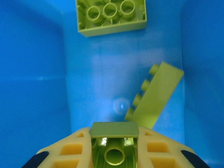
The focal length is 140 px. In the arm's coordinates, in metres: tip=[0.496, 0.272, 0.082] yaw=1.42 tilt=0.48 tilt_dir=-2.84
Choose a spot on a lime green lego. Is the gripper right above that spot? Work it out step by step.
Lime green lego: pixel (114, 131)
Where the gripper would land: (114, 135)
Error right in the image ~ 0.002 m
Error up in the image ~ 0.007 m
Image right, in the arm's axes = (cos(yaw), sin(yaw)) = (cos(1.42), sin(1.42)) = (0.150, 0.989)
Image up, in the arm's axes = (-sin(yaw), cos(yaw)) = (-0.989, 0.150)
Move = error right * image right + error up * image up = 0.002 * (0.150, 0.989) + 0.007 * (-0.989, 0.150) = (-0.007, 0.003) m
Target = tip + move = (0.496, 0.272) + (-0.007, 0.003) = (0.489, 0.275) m
Length of the move = sqrt((-0.007)**2 + 0.003**2) = 0.008 m
Lined up (within 0.02 m)? 0.008 < 0.02, so yes
